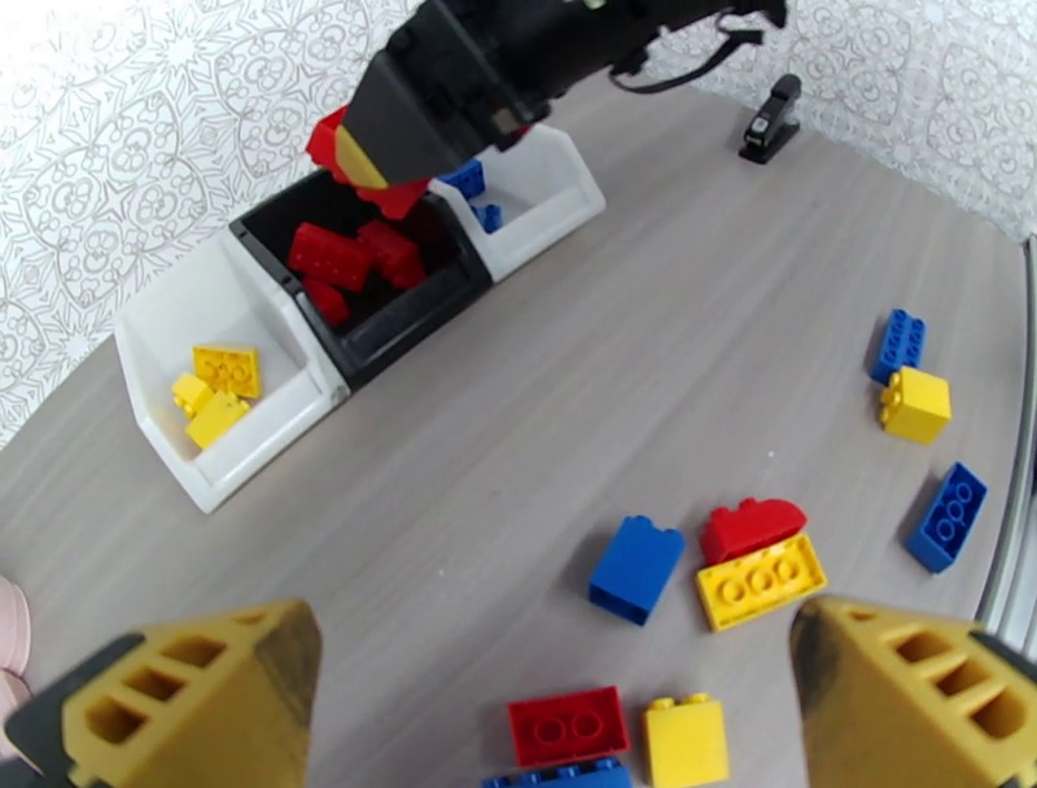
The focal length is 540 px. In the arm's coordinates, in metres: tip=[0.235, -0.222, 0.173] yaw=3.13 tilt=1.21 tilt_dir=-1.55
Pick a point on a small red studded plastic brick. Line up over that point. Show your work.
Small red studded plastic brick: at (567, 729)
Spot straight below the gripper: (570, 712)
Gap right in the picture ~ -0.001 m
Gap up in the picture ~ -0.008 m
Picture right, in the arm's axes = (cos(yaw), sin(yaw)) = (cos(3.13), sin(3.13)) = (-1.000, 0.012)
Picture up, in the arm's axes = (-sin(yaw), cos(yaw)) = (-0.012, -1.000)
Move = gap right * picture right + gap up * picture up = -0.001 * (-1.000, 0.012) + (-0.008) * (-0.012, -1.000) = (0.001, 0.008) m
Target = tip + move = (0.235, -0.222) + (0.001, 0.008) = (0.236, -0.214) m
Length of the move = sqrt(0.001**2 + 0.008**2) = 0.008 m
Already lined up (within 0.02 m)? 0.008 < 0.02, so yes
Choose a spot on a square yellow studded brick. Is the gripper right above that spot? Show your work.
Square yellow studded brick: at (915, 398)
Spot straight below the gripper: (570, 712)
Gap right in the picture ~ 0.219 m
Gap up in the picture ~ 0.148 m
Picture right, in the arm's axes = (cos(yaw), sin(yaw)) = (cos(3.13), sin(3.13)) = (-1.000, 0.012)
Picture up, in the arm's axes = (-sin(yaw), cos(yaw)) = (-0.012, -1.000)
Move = gap right * picture right + gap up * picture up = 0.219 * (-1.000, 0.012) + 0.148 * (-0.012, -1.000) = (-0.221, -0.145) m
Target = tip + move = (0.235, -0.222) + (-0.221, -0.145) = (0.014, -0.367) m
Length of the move = sqrt((-0.221)**2 + (-0.145)**2) = 0.264 m
Lined up (within 0.02 m)? 0.264 >= 0.02, so no
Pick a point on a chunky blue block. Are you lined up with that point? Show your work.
Chunky blue block: at (937, 539)
Spot straight below the gripper: (570, 712)
Gap right in the picture ~ 0.210 m
Gap up in the picture ~ 0.060 m
Picture right, in the arm's axes = (cos(yaw), sin(yaw)) = (cos(3.13), sin(3.13)) = (-1.000, 0.012)
Picture up, in the arm's axes = (-sin(yaw), cos(yaw)) = (-0.012, -1.000)
Move = gap right * picture right + gap up * picture up = 0.210 * (-1.000, 0.012) + 0.060 * (-0.012, -1.000) = (-0.211, -0.057) m
Target = tip + move = (0.235, -0.222) + (-0.211, -0.057) = (0.024, -0.279) m
Length of the move = sqrt((-0.211)**2 + (-0.057)**2) = 0.219 m
Lined up (within 0.02 m)? 0.219 >= 0.02, so no
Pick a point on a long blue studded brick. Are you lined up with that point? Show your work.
Long blue studded brick: at (905, 332)
Spot straight below the gripper: (570, 712)
Gap right in the picture ~ 0.251 m
Gap up in the picture ~ 0.215 m
Picture right, in the arm's axes = (cos(yaw), sin(yaw)) = (cos(3.13), sin(3.13)) = (-1.000, 0.012)
Picture up, in the arm's axes = (-sin(yaw), cos(yaw)) = (-0.012, -1.000)
Move = gap right * picture right + gap up * picture up = 0.251 * (-1.000, 0.012) + 0.215 * (-0.012, -1.000) = (-0.254, -0.212) m
Target = tip + move = (0.235, -0.222) + (-0.254, -0.212) = (-0.019, -0.434) m
Length of the move = sqrt((-0.254)**2 + (-0.212)**2) = 0.331 m
Lined up (within 0.02 m)? 0.331 >= 0.02, so no
